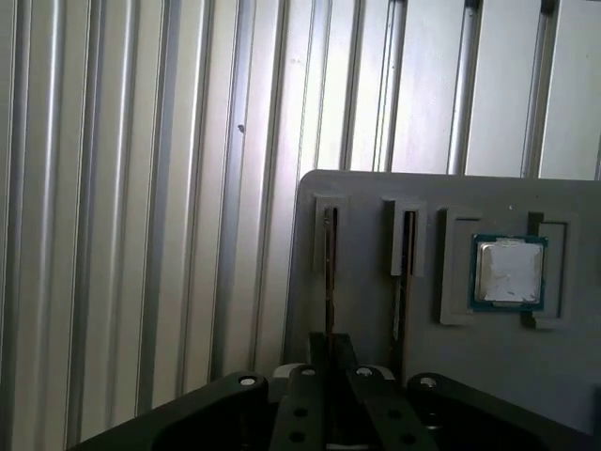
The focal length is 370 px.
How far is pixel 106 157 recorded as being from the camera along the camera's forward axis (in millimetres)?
200

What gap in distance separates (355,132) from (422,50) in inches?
2.19

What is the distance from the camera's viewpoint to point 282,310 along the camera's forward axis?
202mm

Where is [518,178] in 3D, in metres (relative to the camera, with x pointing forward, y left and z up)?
(0.189, -0.112, 0.026)

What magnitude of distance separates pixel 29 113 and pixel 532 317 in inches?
11.26

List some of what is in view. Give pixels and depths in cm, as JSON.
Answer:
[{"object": "thin dark-green ram stick", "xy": [329, 272], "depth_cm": 18.8}, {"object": "grey slotted holder", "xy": [376, 202], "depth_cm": 18.9}, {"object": "gray tray", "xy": [367, 291], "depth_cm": 19.2}]

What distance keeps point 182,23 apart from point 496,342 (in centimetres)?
23.6

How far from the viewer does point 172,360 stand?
206 mm

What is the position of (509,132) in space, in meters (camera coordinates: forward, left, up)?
(0.194, -0.110, 0.052)

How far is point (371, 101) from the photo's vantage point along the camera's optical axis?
0.641 feet

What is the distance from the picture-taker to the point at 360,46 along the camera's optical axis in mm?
194

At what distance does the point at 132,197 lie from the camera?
0.201 meters

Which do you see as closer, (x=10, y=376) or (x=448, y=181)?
(x=448, y=181)

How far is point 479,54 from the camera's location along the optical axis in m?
0.193

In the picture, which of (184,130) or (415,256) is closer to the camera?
(415,256)

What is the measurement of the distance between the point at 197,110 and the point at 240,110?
0.023 m

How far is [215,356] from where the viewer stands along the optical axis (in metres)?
0.205
